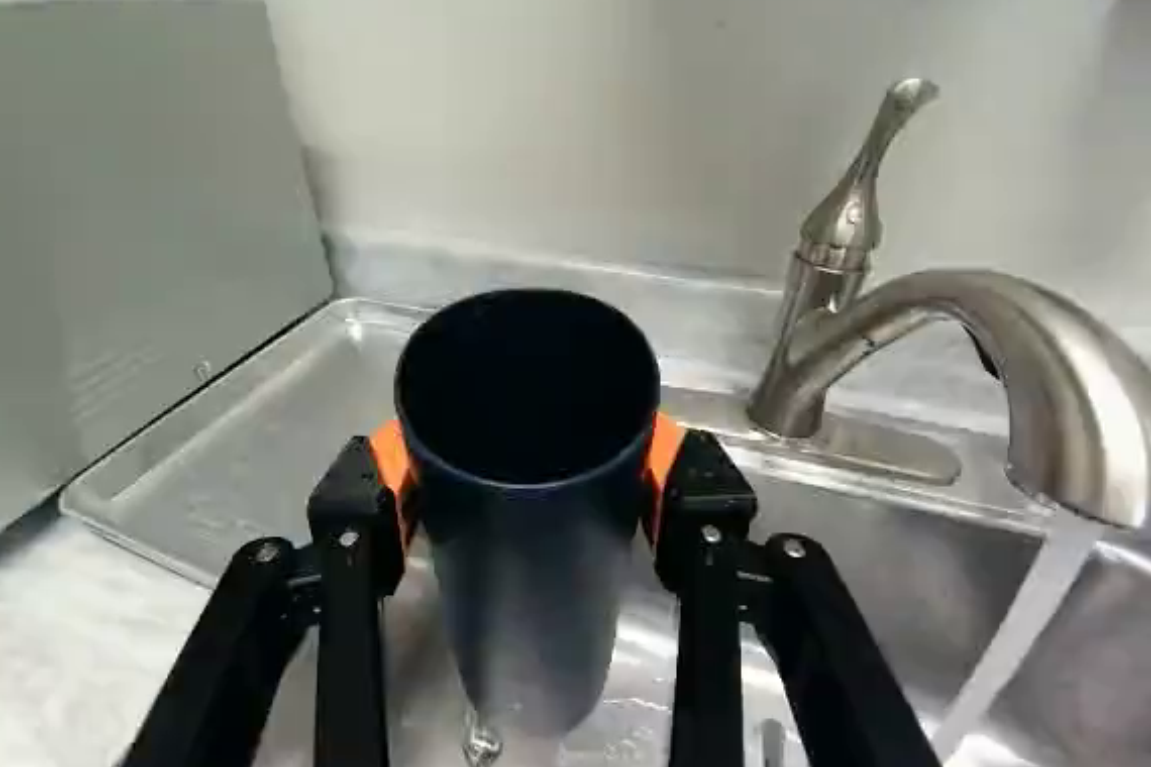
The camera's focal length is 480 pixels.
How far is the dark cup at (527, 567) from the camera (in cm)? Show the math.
Actual span ≈ 16.7 cm
Opposite edges: (527, 289), (527, 731)
Apparent span = 731 − 289 = 442 px
Depth = focal length × actual span ÷ apparent span = 480 × 16.7 ÷ 442 = 18.1 cm
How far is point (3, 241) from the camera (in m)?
0.272
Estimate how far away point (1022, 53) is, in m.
0.319
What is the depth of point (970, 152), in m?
0.358
